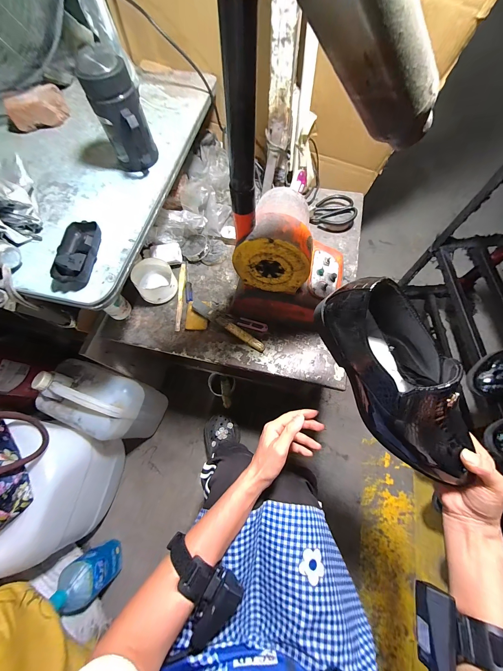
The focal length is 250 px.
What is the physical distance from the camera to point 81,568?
0.58 m

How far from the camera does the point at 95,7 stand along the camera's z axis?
44.0 cm

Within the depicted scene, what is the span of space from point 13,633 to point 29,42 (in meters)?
1.07

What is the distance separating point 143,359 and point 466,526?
802 millimetres

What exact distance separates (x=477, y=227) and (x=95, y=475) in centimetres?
161.9

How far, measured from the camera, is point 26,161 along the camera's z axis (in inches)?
18.85

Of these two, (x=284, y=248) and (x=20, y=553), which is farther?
(x=20, y=553)

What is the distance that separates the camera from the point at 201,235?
622mm

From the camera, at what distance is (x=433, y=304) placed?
2.738 feet

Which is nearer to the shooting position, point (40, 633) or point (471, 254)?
point (40, 633)

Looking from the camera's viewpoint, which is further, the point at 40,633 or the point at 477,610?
the point at 40,633

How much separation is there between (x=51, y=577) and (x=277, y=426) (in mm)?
758

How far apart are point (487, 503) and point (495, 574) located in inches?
2.95

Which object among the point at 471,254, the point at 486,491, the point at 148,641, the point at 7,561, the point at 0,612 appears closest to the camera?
the point at 148,641

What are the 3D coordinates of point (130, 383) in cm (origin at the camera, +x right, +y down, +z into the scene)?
(-31.1, 12.3, 63.6)

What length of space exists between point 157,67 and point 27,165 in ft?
1.34

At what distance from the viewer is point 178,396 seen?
86.8cm

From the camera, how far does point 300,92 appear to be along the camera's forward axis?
527 millimetres

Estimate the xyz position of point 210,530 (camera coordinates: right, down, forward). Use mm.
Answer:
(-52, 245, 311)

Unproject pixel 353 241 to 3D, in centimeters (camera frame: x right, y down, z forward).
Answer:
(26.0, -24.0, 63.1)

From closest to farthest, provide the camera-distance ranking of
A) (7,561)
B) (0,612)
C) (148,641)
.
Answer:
(148,641)
(0,612)
(7,561)

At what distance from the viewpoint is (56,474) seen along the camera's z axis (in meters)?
0.52

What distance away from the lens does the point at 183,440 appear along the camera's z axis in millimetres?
803
